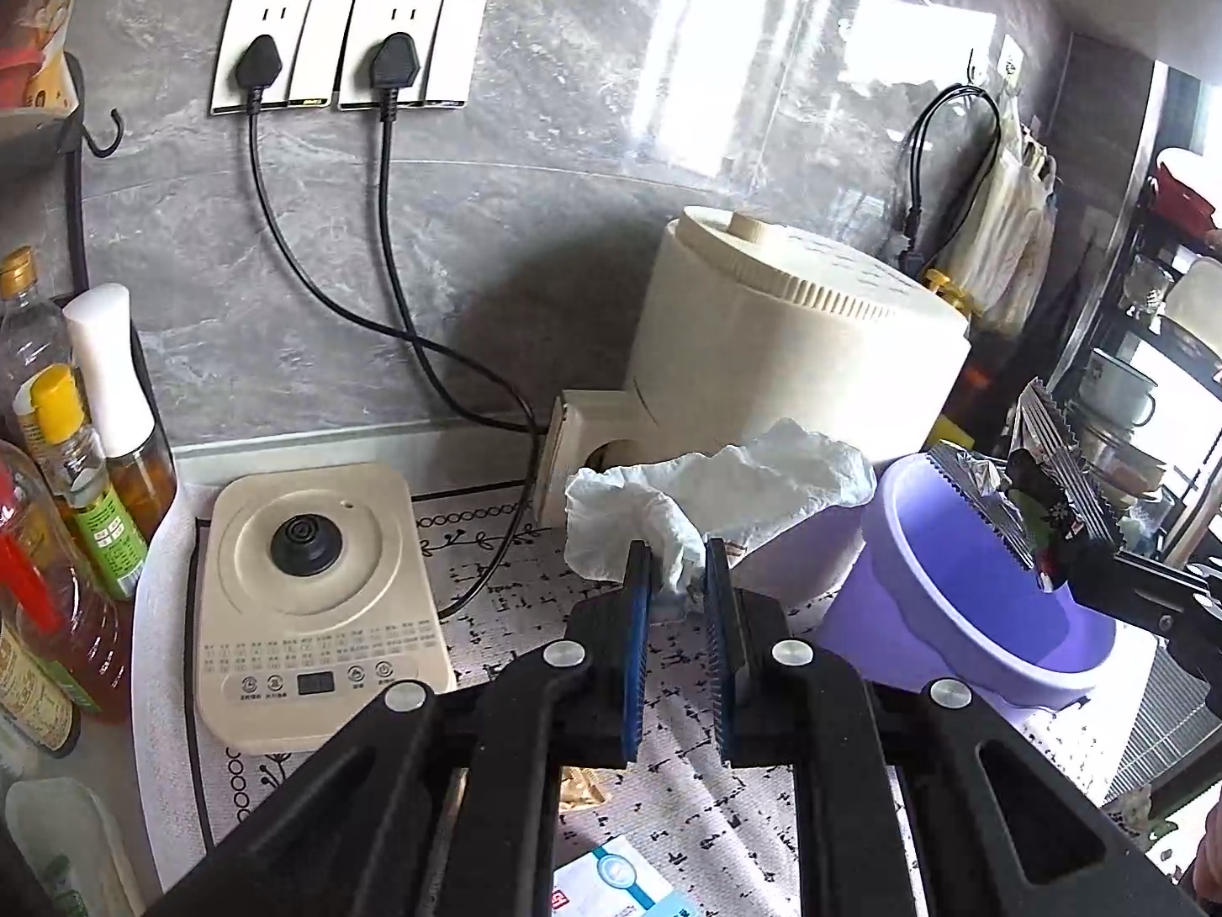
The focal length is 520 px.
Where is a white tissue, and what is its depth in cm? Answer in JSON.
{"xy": [740, 495], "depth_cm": 14.4}
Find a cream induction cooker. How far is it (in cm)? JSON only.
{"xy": [315, 613], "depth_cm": 25.0}
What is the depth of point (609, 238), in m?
0.392
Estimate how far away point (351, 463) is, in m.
0.362
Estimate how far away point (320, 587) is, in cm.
26.6
